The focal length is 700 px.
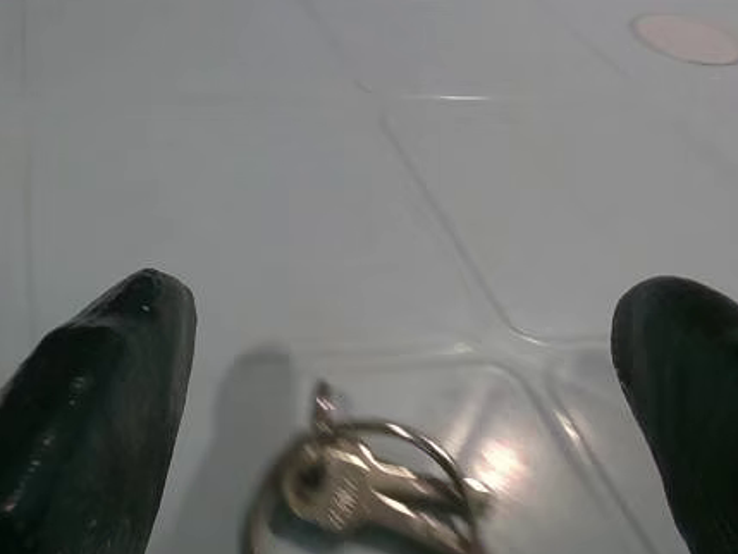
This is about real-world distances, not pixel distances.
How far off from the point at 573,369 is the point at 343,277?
6.4 cm

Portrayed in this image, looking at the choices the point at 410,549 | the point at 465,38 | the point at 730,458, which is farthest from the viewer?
the point at 465,38

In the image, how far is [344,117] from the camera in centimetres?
24.6

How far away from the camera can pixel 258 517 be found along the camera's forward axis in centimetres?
13.7

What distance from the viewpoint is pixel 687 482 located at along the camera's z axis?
0.09 meters

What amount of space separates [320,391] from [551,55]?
8.33 inches

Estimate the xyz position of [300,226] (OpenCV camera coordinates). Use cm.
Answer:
(-2.0, -1.5, 20.2)

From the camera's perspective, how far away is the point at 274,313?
0.18 m

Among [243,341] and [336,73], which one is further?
[336,73]

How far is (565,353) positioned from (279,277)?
77 mm

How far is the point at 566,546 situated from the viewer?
0.467 ft

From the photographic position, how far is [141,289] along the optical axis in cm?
9.1

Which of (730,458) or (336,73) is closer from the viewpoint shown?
(730,458)

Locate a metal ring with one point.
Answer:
[362, 541]

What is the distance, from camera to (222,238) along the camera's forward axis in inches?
7.63

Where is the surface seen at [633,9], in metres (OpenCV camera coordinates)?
(0.137, -0.139, 0.362)

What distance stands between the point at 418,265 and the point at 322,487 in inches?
3.00

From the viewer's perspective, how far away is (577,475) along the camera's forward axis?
0.507 feet
